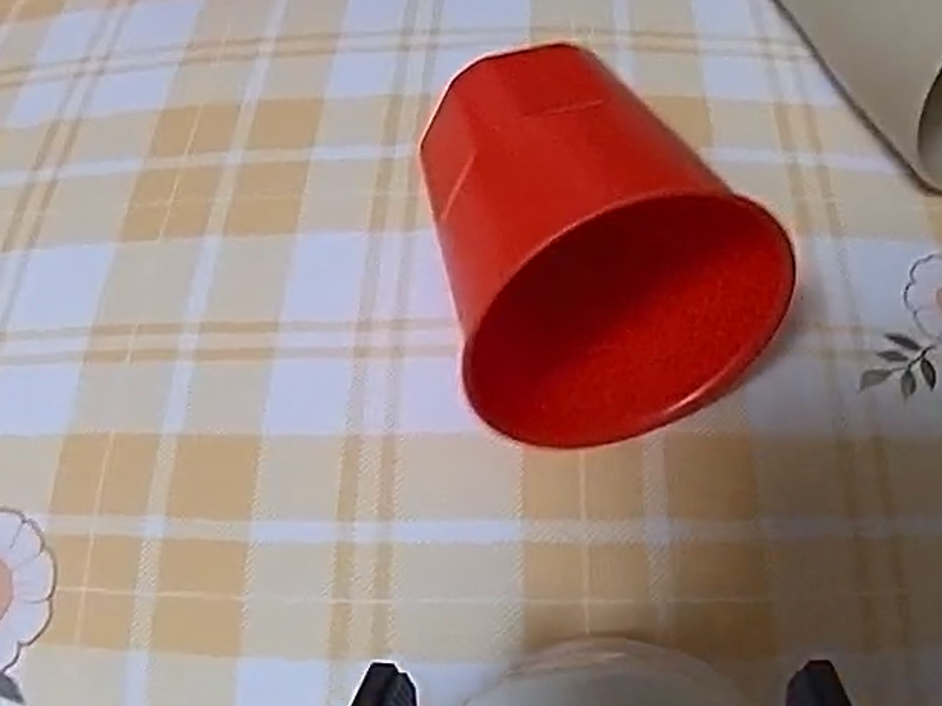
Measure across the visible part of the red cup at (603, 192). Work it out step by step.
True size ≈ 8.2 cm
Edge pixels: (575, 47), (649, 430)
Size in the image = √((649 - 575)² + (430 - 47)²) = 390 px
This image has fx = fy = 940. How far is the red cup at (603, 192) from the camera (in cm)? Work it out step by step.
Distance from the camera = focal length × true size / size in the image = 940 × 8.2 / 390 = 19.8 cm
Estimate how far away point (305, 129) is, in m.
0.234
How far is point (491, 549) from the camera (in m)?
0.186
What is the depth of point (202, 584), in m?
0.178
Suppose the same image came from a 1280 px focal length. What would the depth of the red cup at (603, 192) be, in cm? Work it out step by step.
Distance from the camera = focal length × true size / size in the image = 1280 × 8.2 / 390 = 26.9 cm
